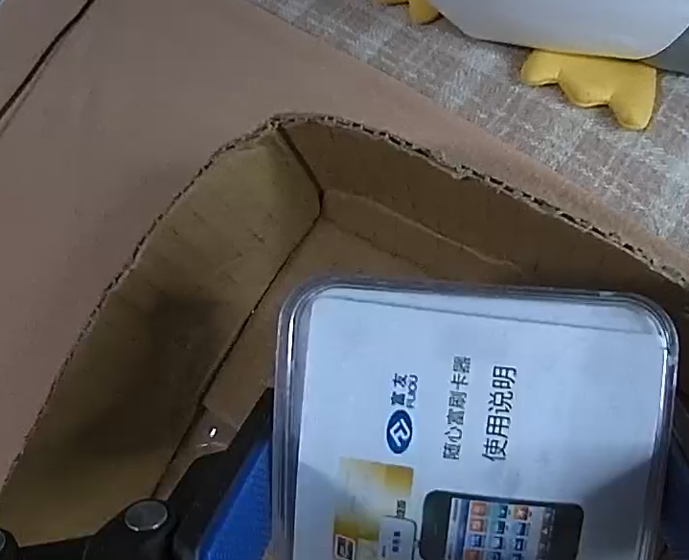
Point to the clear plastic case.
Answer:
(475,465)

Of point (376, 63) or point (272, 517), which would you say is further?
point (376, 63)

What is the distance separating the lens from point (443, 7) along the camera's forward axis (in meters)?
0.219

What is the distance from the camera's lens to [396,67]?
240mm

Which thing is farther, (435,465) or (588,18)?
(588,18)

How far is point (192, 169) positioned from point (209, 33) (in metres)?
0.079

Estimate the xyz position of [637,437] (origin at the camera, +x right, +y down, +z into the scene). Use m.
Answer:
(0.048, 0.027, 0.087)

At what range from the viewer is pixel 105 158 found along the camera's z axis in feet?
0.845

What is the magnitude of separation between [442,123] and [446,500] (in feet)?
0.543

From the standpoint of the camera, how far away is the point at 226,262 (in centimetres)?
18.7

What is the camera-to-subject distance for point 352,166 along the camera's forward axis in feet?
0.578

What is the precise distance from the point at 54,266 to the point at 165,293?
0.355 feet

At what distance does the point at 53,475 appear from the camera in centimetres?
15.5

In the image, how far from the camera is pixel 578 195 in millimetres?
202

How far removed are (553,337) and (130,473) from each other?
151mm

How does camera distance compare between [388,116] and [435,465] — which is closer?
[435,465]

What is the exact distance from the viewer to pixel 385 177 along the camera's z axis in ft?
0.557

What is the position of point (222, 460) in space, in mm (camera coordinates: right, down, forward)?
(-22, 30, 96)
